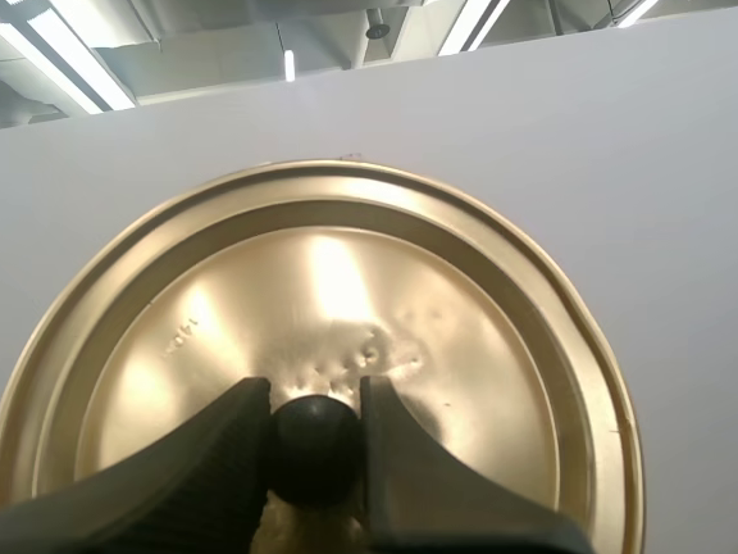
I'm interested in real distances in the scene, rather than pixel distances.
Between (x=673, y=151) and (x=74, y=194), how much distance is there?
0.44m

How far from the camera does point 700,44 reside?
40.9cm

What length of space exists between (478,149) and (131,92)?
295.8cm

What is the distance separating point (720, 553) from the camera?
1.111ft

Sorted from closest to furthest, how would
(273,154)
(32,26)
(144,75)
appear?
1. (273,154)
2. (32,26)
3. (144,75)

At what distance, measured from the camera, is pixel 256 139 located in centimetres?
35.2

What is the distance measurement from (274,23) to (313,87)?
2.91 meters

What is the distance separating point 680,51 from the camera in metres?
0.41

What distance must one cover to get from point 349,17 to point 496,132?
293.7cm

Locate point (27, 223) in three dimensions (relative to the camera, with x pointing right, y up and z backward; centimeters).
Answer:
(-22.2, 3.5, -32.1)

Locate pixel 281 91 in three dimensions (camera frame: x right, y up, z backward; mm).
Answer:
(-64, 136, -365)

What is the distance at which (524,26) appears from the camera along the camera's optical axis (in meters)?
3.10

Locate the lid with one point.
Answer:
(336, 269)

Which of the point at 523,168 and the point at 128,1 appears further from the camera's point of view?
the point at 128,1

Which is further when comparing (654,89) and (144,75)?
(144,75)

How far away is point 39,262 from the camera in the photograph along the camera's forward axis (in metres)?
0.32

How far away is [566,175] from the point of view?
0.37 meters

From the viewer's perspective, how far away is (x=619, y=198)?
374mm
